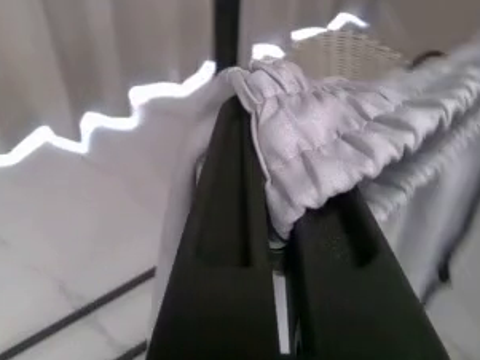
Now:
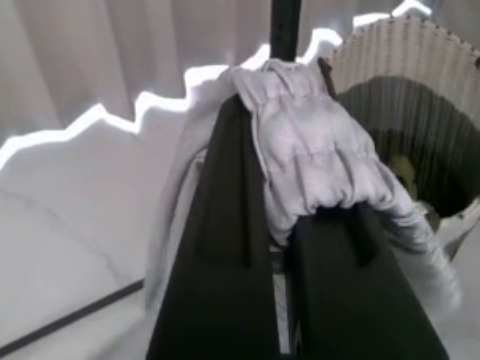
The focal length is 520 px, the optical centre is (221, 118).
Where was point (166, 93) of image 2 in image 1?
[112, 112]
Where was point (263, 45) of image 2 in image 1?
[206, 62]
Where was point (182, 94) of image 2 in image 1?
[128, 113]
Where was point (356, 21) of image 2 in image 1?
[295, 36]
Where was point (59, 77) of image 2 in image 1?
[2, 100]
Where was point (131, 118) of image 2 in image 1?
[77, 139]
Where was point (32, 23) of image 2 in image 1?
out of view
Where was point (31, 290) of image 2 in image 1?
out of view
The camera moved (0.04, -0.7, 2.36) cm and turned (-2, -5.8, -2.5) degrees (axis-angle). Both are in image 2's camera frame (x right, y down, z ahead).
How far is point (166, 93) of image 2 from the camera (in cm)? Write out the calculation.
Match in image 1: (112, 112)
Lens distortion: small
Without the rotation = (112, 112) rotated by (2, 5.8, 2.5) degrees = (167, 91)
Parallax in y = 91 − 93 = -2 px, too small to triangulate
Estimated depth ≈ 155.1 cm
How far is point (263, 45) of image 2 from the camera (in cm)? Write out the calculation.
Match in image 1: (206, 62)
Lens distortion: small
Without the rotation = (206, 62) rotated by (2, 5.8, 2.5) degrees = (262, 44)
Parallax in x = 262 − 263 = -1 px, too small to triangulate
Estimated depth ≈ 167.0 cm
